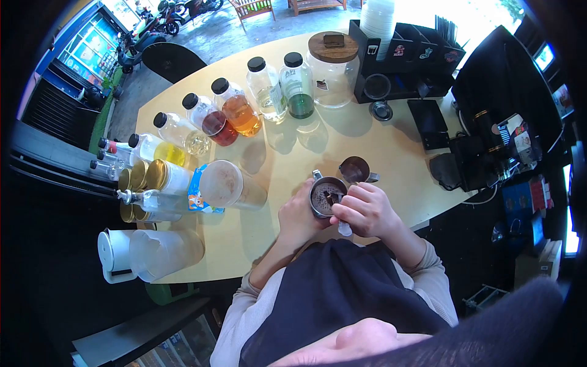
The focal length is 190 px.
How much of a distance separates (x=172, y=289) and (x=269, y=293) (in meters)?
1.437

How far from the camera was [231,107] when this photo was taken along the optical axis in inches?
17.96

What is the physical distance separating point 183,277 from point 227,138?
1.612ft

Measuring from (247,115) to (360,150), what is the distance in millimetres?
340

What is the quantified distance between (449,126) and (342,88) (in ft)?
1.364

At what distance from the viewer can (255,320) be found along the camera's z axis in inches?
8.89

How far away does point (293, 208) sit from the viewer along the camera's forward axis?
372 millimetres

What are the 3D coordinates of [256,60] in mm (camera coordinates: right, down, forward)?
(-91, -287, 340)

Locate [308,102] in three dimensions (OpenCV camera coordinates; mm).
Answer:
(33, -256, 512)

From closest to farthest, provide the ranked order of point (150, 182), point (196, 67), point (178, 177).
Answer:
point (150, 182)
point (178, 177)
point (196, 67)

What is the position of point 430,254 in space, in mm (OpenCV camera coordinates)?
(292, 143, 319)

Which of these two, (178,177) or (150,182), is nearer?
(150,182)

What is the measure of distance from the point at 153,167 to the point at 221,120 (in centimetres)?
23.4

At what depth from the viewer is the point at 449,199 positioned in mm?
474

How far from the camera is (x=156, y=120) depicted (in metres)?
0.348

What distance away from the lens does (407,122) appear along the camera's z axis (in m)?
0.520

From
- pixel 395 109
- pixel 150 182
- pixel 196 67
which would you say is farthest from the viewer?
pixel 196 67

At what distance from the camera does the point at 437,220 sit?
1.324 metres

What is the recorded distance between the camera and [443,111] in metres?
0.488

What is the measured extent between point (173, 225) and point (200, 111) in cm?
40.4

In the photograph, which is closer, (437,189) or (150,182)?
(150,182)

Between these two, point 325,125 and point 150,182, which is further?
point 325,125

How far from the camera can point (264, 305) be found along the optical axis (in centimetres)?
24.3
